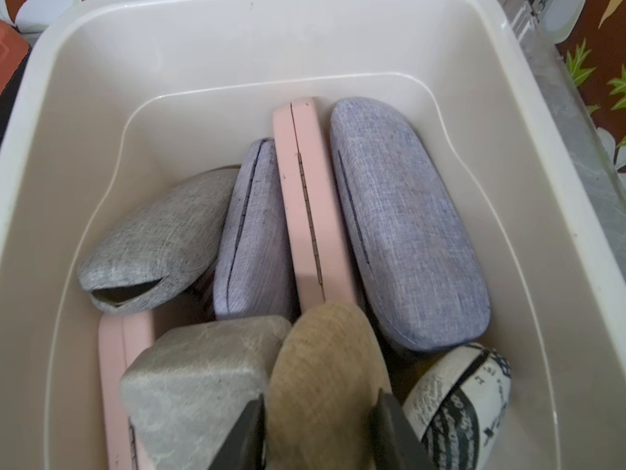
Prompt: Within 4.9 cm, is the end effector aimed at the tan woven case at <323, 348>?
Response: Yes.

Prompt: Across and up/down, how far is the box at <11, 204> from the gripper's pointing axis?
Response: Left 11.7 cm / up 4.5 cm.

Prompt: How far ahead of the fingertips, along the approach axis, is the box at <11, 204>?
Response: 5.1 cm.

